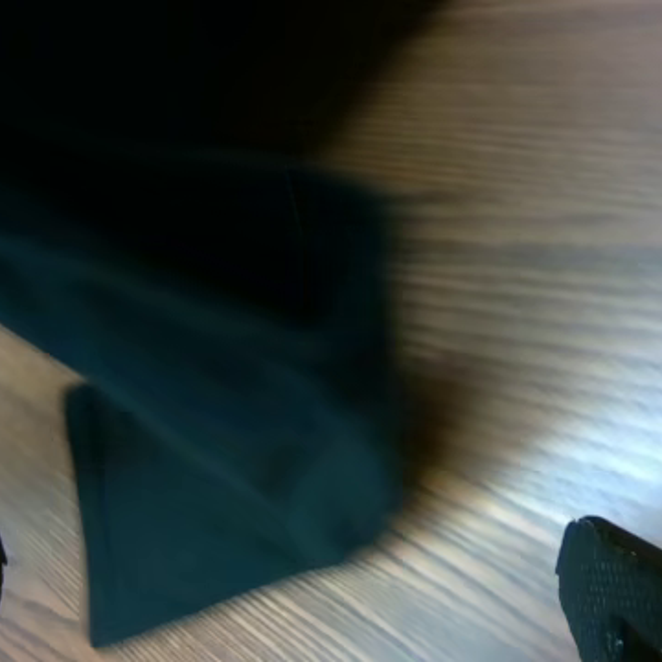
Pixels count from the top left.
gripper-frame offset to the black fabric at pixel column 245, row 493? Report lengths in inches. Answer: 0.7 to the left; 4.8 down; 6.3 forward
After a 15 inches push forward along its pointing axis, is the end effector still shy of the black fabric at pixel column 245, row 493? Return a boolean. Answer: False
